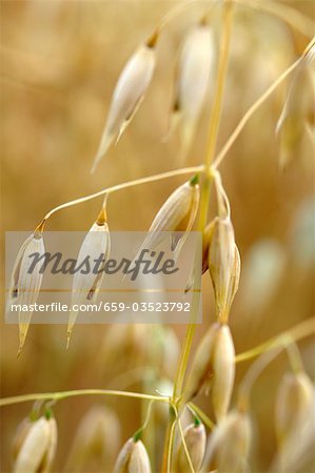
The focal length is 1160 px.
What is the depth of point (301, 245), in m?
0.249
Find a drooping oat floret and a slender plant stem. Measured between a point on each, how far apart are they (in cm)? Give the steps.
Drooping oat floret: at (128, 95), depth ≈ 17.0 cm
Slender plant stem: at (201, 415), depth ≈ 17.1 cm
Difference across the image ≈ 4.9 cm
Depth difference = 17.1 - 17.0 = 0.1 cm
Total distance = √(difference across the image² + depth difference²) = √(4.9² + 0.1²) = 4.9 cm
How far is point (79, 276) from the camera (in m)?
0.164
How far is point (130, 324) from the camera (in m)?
0.222
